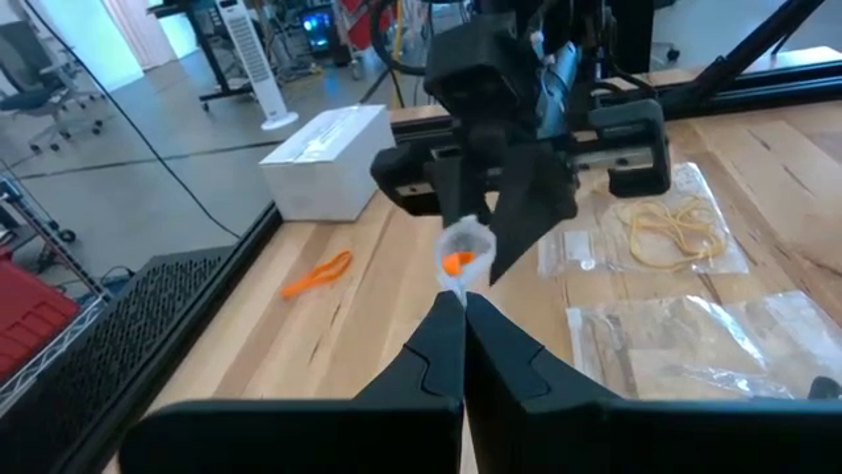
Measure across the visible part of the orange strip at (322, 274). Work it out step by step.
True span: about 7.3 cm
Edges: (285, 297), (351, 258)
Apparent span = sqrt((351 - 285)^2 + (297 - 258)^2) = 77 px
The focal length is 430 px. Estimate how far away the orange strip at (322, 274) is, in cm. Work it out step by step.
Distance = focal length * true span / apparent span = 430 * 7.3 / 77 = 40.8 cm
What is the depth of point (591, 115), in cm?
22.1
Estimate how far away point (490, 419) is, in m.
0.08
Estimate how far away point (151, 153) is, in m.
3.30
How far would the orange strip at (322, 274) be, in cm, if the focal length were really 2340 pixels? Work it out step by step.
Distance = focal length * true span / apparent span = 2340 * 7.3 / 77 = 221.8 cm
